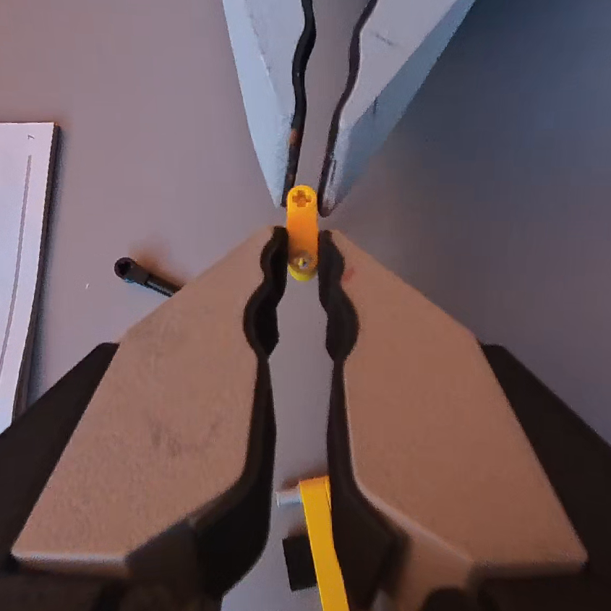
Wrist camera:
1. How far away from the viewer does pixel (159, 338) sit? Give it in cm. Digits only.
9.6
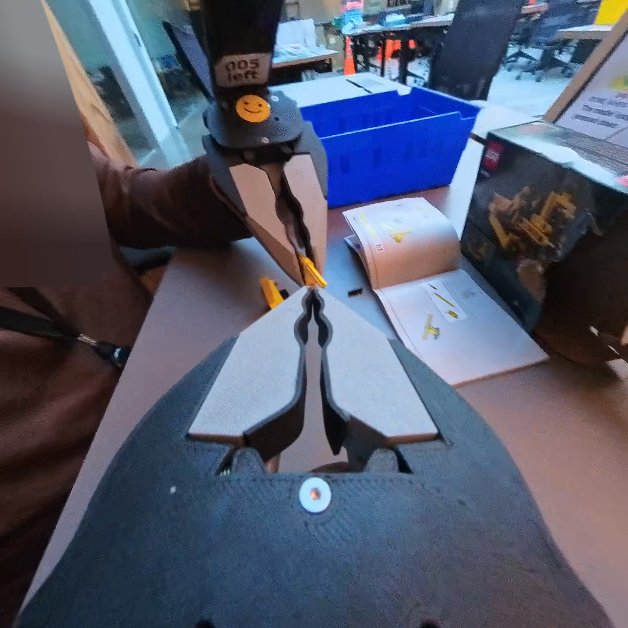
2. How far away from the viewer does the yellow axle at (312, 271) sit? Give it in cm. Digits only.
18.4
